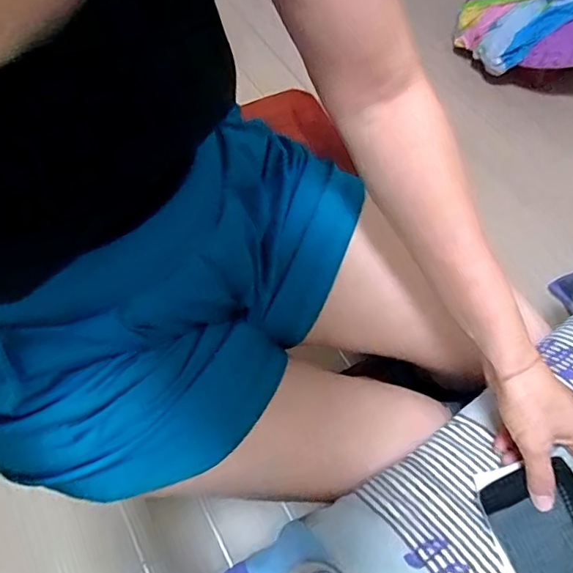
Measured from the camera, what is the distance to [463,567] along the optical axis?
39.2 centimetres

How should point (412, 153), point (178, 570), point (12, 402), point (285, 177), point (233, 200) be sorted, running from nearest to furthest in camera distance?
point (412, 153)
point (12, 402)
point (233, 200)
point (285, 177)
point (178, 570)

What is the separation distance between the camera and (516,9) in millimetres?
1260

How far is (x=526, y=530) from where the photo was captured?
0.379m

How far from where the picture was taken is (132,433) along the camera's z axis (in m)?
0.443

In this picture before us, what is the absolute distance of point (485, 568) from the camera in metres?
0.388

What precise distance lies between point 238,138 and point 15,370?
0.832 feet

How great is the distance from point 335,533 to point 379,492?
1.81 inches

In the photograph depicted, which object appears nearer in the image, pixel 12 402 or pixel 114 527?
pixel 12 402

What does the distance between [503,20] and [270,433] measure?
1.331 meters

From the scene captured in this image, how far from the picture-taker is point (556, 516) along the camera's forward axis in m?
0.377

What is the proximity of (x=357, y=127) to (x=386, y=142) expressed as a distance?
2.5 centimetres

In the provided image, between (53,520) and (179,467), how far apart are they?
0.593 metres

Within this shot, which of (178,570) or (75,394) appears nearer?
(75,394)

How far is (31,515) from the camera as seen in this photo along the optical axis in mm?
920

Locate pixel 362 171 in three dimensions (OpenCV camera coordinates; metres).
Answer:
(0.058, -0.087, 0.372)

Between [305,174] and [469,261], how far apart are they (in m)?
0.219

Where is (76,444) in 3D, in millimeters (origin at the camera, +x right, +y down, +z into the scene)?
(-157, 117, 442)

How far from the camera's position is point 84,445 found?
1.454ft

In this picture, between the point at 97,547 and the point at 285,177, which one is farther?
the point at 97,547

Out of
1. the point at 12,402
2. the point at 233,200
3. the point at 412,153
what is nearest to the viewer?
the point at 412,153

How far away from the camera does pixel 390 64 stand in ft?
1.022

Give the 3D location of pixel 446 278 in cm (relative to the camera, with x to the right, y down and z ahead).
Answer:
(11.9, -0.7, 36.5)
